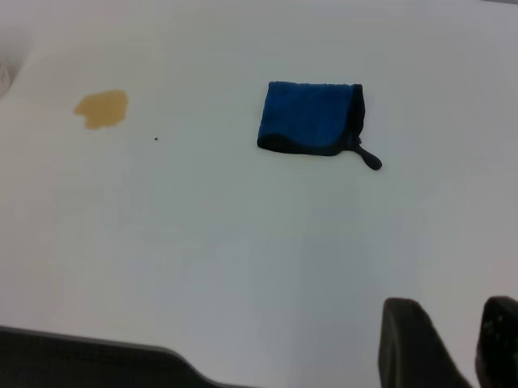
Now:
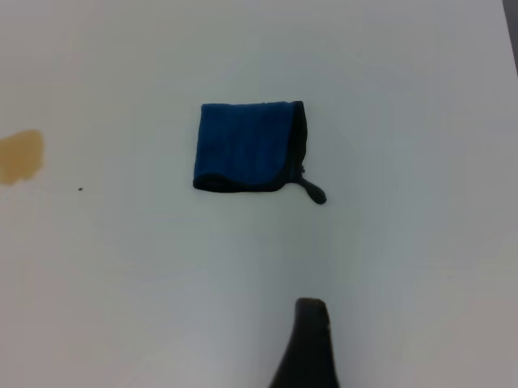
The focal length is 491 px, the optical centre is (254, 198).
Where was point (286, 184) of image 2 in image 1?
[343, 151]
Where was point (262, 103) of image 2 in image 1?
[325, 85]
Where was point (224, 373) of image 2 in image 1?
[273, 304]
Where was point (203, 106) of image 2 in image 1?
[270, 83]
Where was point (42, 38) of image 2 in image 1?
[136, 24]
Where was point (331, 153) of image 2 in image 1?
[387, 129]
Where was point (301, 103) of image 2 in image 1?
[360, 86]
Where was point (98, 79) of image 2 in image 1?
[180, 57]
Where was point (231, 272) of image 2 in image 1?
[286, 219]
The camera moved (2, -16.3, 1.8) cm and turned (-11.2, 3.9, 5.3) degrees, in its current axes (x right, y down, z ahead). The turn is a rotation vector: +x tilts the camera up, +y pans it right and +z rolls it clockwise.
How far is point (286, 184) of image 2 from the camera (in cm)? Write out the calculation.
In image 1: (343, 151)
Lens distortion: small
Without the rotation = (343, 151) rotated by (11.2, -3.9, -5.3) degrees = (302, 45)
Parallax in y = 45 - 184 = -139 px
Pixels from centre = 45 - 198 = -153 px
Depth = (focal length * move down - pixels from centre * move ahead) / parallax = (491 * (-16.3) - (-153) * 1.8) / (-139) = (-8003.3 - (-275.4)) / (-139) = -7727.9 / (-139) = 55.6 cm
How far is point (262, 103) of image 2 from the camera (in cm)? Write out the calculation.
In image 1: (325, 85)
Lens distortion: small
Without the rotation = (325, 85) rotated by (11.2, -3.9, -5.3) degrees = (279, -26)
Parallax in y = -26 - 103 = -129 px
Pixels from centre = -26 - 198 = -224 px
Depth = (focal length * move down - pixels from centre * move ahead) / parallax = (491 * (-16.3) - (-224) * 1.8) / (-129) = (-8003.3 - (-403.2)) / (-129) = -7600.1 / (-129) = 58.9 cm
